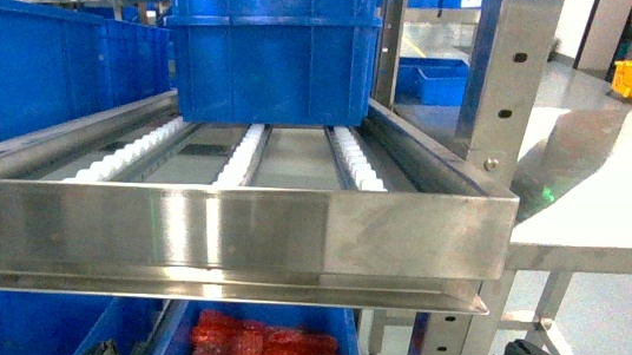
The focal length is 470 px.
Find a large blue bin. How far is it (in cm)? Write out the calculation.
Location: (276, 31)
Endpoints: (175, 39), (375, 39)
Size in pixels = 375 - 175 = 200 px
Physical size: about 32.3 cm
Distance from the camera = focal length * physical size / size in pixels = 470 * 32.3 / 200 = 75.9 cm
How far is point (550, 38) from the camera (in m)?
0.392
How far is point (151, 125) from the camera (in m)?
0.871
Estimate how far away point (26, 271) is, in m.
0.400
